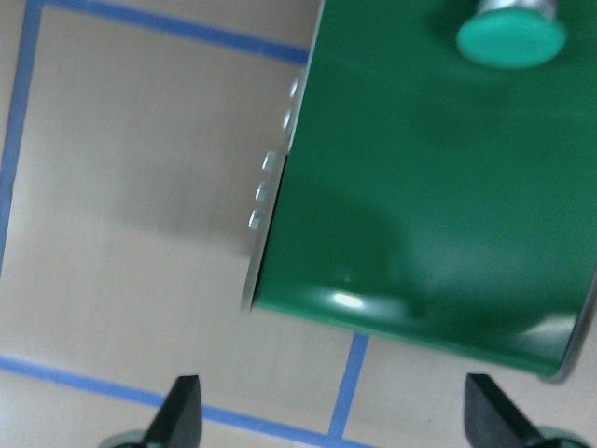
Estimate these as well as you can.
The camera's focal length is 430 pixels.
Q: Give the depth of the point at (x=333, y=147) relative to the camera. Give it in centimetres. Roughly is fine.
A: 19 centimetres
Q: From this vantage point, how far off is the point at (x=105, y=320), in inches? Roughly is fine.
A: 11 inches
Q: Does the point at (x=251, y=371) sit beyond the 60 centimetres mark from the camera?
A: No
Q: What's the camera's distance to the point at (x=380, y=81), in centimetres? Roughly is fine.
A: 19 centimetres
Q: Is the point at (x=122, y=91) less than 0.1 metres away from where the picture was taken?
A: No
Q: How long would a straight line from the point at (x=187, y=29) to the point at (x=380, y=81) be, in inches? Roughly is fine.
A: 5 inches
